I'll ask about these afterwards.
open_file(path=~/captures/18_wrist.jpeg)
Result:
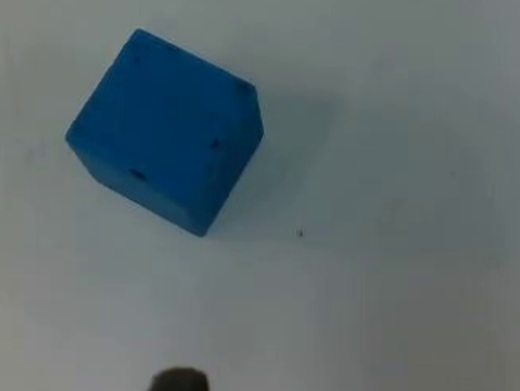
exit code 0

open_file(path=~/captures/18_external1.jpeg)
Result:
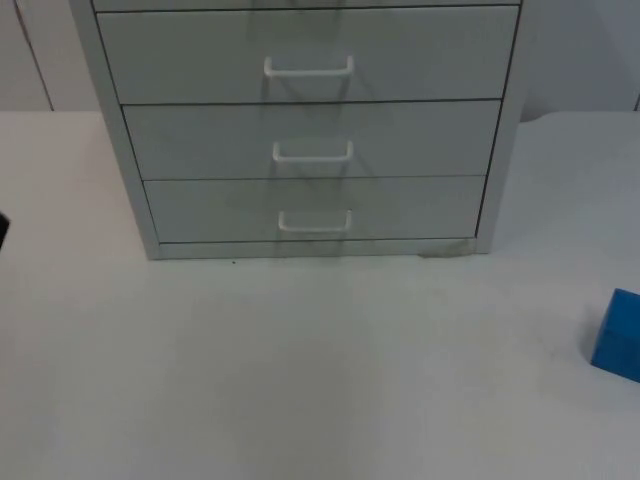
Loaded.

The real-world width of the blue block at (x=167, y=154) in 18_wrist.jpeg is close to 64 millimetres.
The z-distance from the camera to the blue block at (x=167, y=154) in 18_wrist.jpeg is 330 millimetres.
